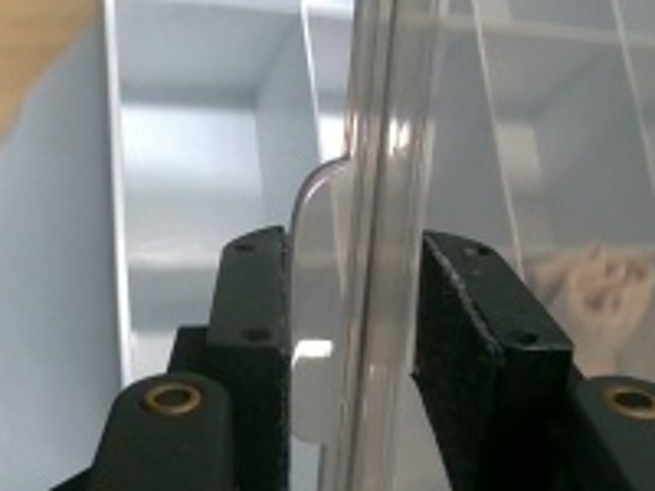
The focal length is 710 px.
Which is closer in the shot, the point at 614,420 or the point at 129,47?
the point at 614,420

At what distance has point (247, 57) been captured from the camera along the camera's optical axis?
0.242 m

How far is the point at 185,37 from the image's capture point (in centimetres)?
22.9

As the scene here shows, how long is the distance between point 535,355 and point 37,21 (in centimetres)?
25.5

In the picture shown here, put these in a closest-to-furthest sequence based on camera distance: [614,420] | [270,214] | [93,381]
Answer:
[614,420]
[93,381]
[270,214]

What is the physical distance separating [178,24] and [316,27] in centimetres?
4.3

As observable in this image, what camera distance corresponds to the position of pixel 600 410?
0.237 ft

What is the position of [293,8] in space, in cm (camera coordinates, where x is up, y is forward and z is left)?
(7.2, 22.0, 1.1)

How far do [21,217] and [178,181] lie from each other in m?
0.054

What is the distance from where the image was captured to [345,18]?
0.748 ft

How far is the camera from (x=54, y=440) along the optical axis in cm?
21.2

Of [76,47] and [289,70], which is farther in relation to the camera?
[76,47]

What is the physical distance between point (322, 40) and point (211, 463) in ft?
0.646

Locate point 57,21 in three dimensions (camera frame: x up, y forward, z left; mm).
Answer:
(87, 273, 105)

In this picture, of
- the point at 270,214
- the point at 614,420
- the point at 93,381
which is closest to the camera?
the point at 614,420

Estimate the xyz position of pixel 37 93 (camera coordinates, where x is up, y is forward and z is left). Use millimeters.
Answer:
(53, 244, 102)

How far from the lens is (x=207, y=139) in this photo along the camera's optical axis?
256mm

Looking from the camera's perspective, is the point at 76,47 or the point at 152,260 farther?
the point at 76,47

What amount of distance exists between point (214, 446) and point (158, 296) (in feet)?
0.571

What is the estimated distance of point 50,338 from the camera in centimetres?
22.2

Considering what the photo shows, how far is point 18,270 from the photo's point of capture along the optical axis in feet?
0.741

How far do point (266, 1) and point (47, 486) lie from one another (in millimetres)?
162

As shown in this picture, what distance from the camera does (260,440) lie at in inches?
3.08
